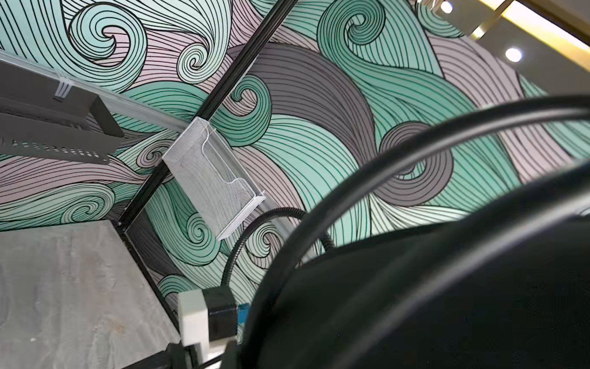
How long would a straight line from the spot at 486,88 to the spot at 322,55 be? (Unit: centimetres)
34.0 centimeters

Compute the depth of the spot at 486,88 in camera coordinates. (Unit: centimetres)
63.9 centimeters

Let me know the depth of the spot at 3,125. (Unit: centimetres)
30.1 centimeters

